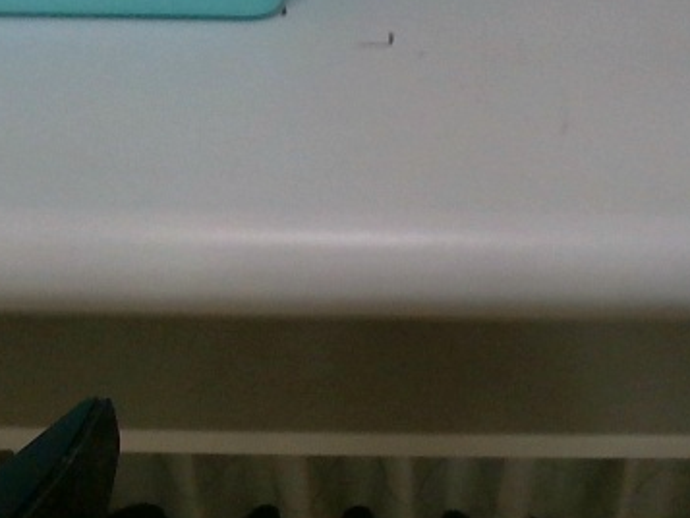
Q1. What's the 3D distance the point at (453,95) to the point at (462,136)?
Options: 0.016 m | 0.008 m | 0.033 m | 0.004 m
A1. 0.033 m

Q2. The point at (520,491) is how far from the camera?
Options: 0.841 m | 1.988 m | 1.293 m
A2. 0.841 m

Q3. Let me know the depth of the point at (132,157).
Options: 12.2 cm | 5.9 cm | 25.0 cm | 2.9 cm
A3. 25.0 cm

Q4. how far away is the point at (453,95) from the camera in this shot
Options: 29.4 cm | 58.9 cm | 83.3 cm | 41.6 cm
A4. 29.4 cm

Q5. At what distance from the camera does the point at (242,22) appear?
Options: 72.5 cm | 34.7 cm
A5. 34.7 cm

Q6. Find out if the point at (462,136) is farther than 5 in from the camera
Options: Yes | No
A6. Yes

